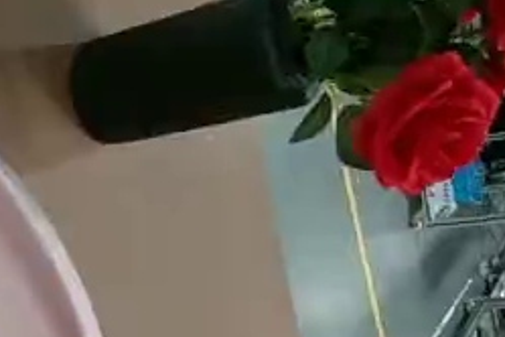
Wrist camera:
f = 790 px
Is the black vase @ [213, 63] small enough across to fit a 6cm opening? No.
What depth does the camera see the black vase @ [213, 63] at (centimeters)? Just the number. 58.9
